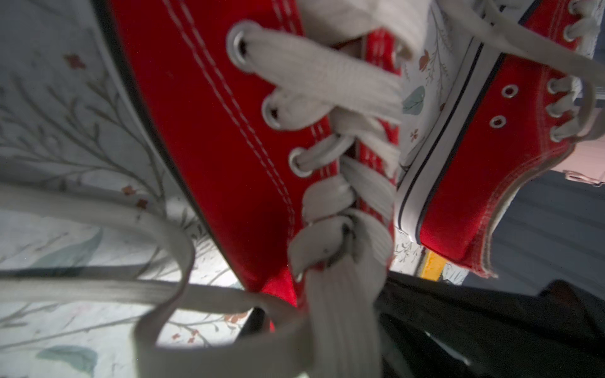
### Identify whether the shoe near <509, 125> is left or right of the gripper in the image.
right

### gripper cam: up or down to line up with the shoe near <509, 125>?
up

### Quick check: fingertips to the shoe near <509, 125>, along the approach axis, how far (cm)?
8.3 centimetres

